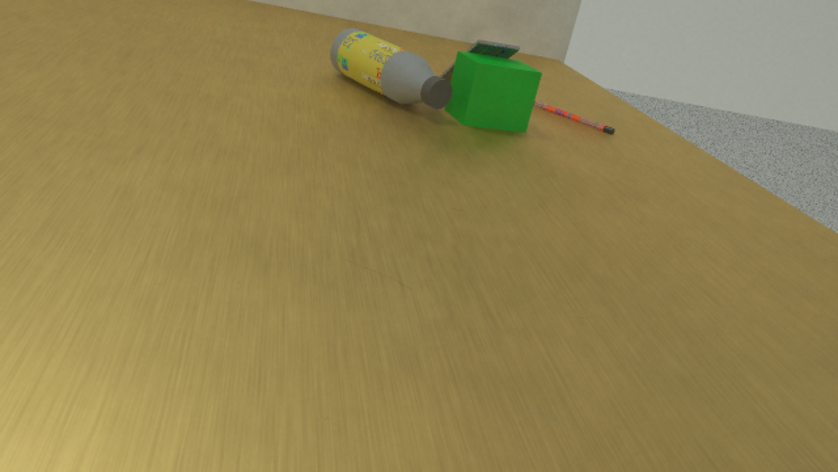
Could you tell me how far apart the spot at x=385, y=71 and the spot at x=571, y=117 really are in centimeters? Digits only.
25
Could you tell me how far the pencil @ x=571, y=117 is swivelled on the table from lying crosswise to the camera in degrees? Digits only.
41
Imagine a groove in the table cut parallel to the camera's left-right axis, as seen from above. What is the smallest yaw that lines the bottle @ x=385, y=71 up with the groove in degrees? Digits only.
52
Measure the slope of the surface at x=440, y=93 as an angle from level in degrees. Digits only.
90
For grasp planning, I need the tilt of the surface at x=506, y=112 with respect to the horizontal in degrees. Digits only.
90
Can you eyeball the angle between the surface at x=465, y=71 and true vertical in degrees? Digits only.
0
